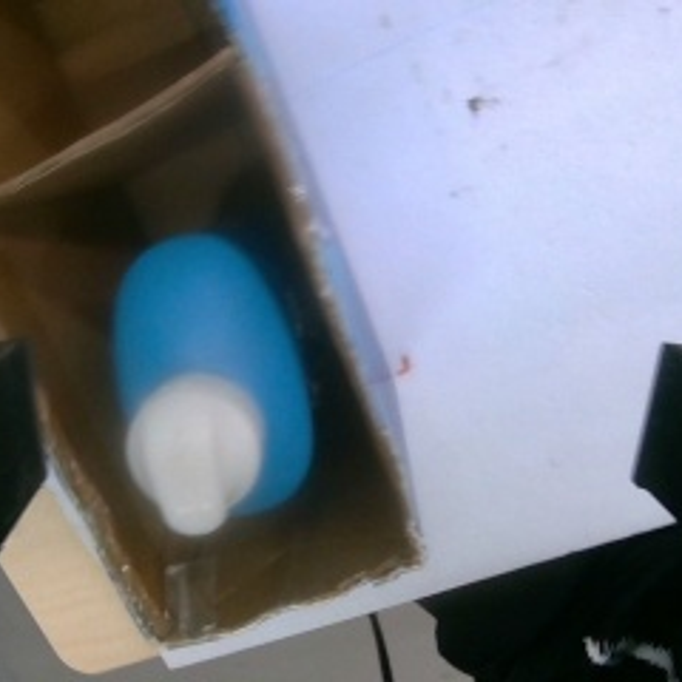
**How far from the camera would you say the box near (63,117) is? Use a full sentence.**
Relative to the camera, the box near (63,117) sits at a depth of 28.1 centimeters.

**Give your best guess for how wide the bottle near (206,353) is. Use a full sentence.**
A grasp on the bottle near (206,353) requires a jaw opening of about 5.2 centimeters.

